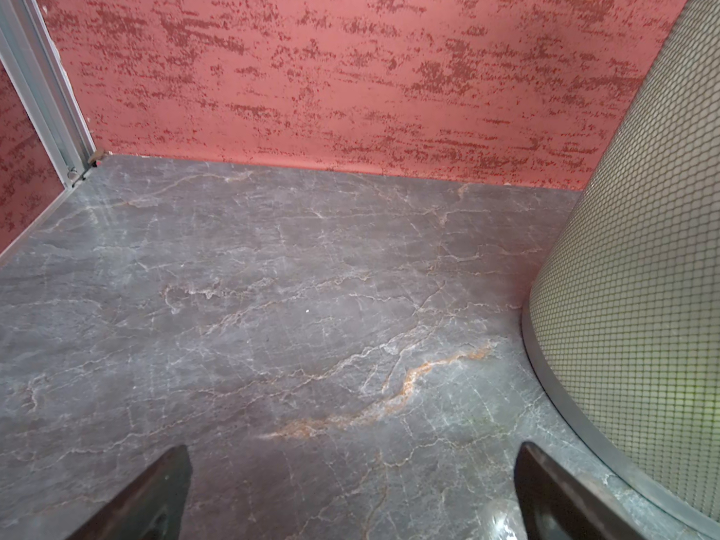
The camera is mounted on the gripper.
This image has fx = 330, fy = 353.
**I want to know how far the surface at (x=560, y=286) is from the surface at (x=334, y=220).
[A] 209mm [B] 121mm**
A

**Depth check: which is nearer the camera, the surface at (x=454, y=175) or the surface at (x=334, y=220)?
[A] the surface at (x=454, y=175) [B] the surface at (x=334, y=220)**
B

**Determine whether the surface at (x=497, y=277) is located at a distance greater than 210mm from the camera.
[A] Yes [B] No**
A

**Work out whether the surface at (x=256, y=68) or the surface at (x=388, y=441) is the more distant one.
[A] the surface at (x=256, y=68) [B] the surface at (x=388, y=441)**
A

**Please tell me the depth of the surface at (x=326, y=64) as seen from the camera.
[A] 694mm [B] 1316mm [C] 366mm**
C

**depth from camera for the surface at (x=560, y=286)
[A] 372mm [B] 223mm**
B

